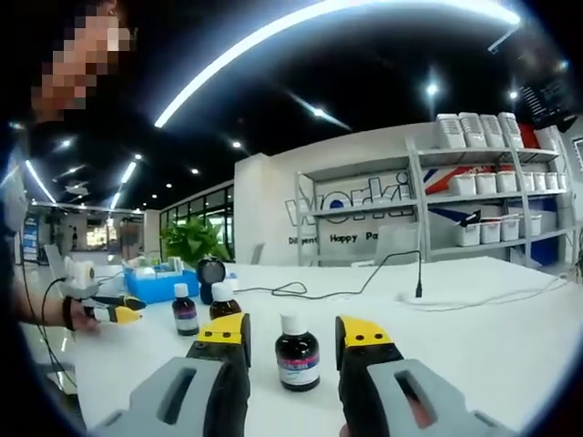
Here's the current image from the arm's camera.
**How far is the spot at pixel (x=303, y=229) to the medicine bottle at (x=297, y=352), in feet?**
9.4

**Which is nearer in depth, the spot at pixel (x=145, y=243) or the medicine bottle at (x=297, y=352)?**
medicine bottle at (x=297, y=352)

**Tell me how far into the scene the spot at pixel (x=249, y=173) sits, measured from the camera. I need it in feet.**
11.5

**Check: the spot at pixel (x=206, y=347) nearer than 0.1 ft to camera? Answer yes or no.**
No.

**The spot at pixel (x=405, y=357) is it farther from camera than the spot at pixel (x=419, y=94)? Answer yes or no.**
No.

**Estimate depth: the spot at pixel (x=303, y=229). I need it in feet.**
9.9

